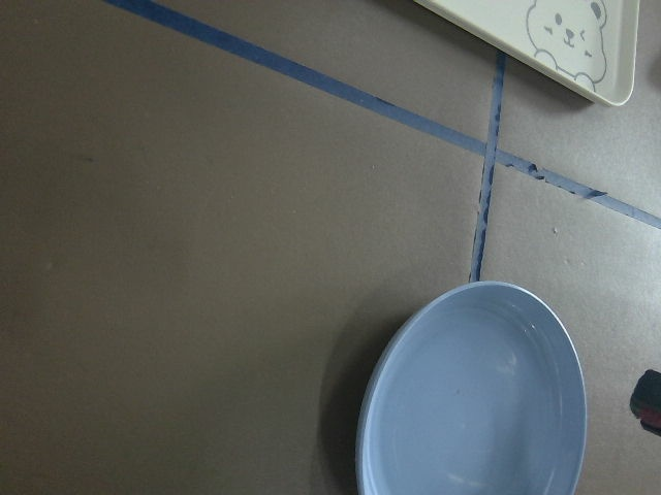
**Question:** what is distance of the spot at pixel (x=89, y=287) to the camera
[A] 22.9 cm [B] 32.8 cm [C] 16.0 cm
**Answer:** A

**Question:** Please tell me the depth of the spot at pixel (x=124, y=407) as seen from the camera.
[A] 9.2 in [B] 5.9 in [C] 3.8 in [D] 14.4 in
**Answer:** A

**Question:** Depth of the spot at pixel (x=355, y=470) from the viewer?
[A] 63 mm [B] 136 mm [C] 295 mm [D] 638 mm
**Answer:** C

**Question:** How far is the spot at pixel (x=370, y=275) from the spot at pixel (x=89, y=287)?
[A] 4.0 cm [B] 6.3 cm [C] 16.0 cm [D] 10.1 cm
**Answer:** C

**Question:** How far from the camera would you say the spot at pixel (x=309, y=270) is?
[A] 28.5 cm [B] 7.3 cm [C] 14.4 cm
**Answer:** A

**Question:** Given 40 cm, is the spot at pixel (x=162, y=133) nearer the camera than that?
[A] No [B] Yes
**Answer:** B

